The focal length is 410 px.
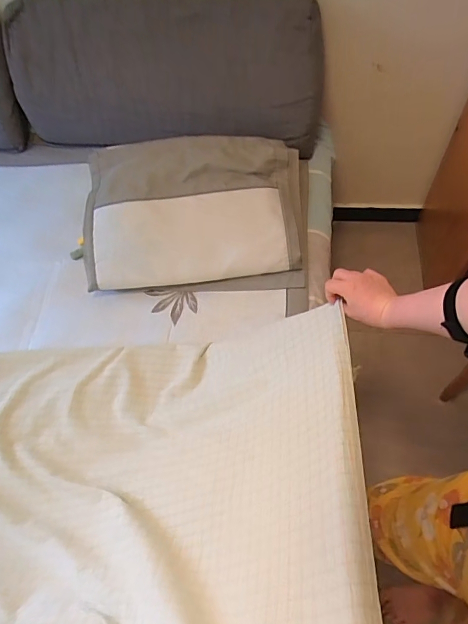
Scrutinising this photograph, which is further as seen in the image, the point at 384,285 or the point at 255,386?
the point at 255,386

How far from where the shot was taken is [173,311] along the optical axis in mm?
1009

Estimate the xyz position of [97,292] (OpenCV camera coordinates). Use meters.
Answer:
(-0.333, -0.047, 1.011)

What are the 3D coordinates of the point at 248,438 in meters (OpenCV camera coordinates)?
(0.025, 0.209, 0.688)

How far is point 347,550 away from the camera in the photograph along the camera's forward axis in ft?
1.400

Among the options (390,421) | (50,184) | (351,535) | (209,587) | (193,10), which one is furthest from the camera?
(390,421)

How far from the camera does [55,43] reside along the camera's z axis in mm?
1135

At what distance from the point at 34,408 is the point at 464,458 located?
121.4 centimetres

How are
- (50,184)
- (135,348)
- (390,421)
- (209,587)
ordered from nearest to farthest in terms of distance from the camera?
(209,587), (135,348), (50,184), (390,421)

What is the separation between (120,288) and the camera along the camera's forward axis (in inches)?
39.51

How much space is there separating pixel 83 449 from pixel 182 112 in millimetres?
905

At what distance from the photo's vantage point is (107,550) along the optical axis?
2.292 feet

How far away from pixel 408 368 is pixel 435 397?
0.407 feet

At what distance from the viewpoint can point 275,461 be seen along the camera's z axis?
0.616 m

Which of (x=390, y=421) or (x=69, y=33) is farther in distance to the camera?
(x=390, y=421)

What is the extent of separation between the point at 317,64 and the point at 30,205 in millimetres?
904

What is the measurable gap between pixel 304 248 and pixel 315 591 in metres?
0.726

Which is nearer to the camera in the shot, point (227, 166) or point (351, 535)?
point (351, 535)

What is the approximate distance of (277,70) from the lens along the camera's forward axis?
3.622 feet

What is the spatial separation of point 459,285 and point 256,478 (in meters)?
0.388

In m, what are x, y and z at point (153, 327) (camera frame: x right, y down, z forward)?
(-0.191, 0.037, 0.988)

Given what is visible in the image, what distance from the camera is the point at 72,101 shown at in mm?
1214

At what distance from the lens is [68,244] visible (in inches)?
43.20
